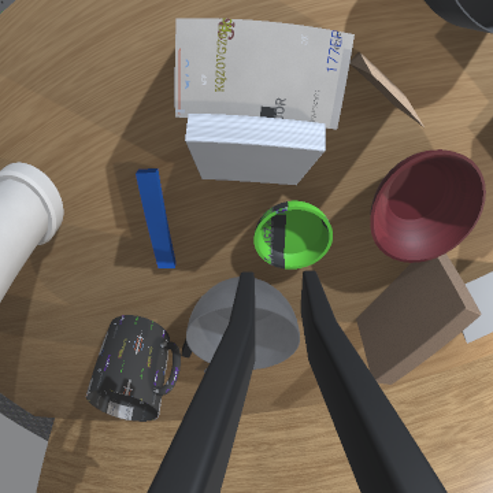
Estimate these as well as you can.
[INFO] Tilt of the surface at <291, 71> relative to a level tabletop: 0 deg
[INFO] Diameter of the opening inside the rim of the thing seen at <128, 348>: 89 mm
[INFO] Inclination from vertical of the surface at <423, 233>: 43 deg
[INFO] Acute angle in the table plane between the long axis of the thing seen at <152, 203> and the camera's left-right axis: 89 deg
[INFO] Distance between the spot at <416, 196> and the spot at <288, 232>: 128 mm
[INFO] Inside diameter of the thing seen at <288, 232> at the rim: 65 mm
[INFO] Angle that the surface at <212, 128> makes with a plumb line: 49 deg
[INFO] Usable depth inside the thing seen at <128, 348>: 107 mm
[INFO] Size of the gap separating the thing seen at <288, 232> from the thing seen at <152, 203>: 82 mm
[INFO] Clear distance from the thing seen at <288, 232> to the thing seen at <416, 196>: 35 mm
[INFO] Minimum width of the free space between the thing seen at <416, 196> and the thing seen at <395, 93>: 30 mm
